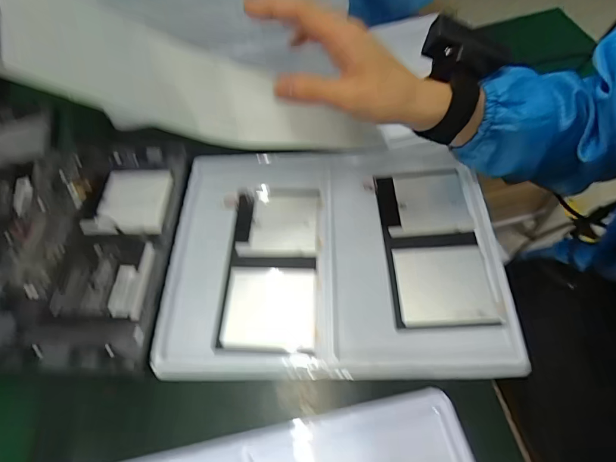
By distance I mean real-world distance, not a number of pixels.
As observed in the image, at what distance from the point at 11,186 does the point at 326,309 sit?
419mm

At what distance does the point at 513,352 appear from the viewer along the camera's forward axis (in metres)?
0.31

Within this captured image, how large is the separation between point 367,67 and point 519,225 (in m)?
0.96

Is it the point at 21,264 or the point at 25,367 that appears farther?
the point at 21,264

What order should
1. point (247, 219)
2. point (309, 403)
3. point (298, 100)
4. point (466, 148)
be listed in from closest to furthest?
1. point (298, 100)
2. point (309, 403)
3. point (466, 148)
4. point (247, 219)

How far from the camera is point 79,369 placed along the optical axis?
0.32m

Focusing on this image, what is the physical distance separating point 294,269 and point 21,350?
0.25m

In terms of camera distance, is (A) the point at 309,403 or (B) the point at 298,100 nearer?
(B) the point at 298,100

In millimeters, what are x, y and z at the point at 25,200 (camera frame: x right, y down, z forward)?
(-345, -37, 455)

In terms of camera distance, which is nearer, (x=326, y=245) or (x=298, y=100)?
(x=298, y=100)

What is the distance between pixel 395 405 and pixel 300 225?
193 millimetres

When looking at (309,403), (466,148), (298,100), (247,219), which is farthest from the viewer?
(247,219)

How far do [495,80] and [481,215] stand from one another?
0.13 meters

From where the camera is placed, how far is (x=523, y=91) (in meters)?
0.33

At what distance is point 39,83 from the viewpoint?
0.19 metres

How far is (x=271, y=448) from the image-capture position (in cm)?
27.6

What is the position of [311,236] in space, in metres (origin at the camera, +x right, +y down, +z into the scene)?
(0.003, 0.005, 0.387)

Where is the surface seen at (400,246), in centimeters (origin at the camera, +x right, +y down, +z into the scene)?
(9.3, 1.5, 37.2)

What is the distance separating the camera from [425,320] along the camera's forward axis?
334 millimetres

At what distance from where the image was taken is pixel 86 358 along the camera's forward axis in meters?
0.32

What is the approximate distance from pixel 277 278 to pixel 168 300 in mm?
106

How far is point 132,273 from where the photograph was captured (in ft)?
1.18

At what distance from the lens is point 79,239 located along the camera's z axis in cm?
38.2
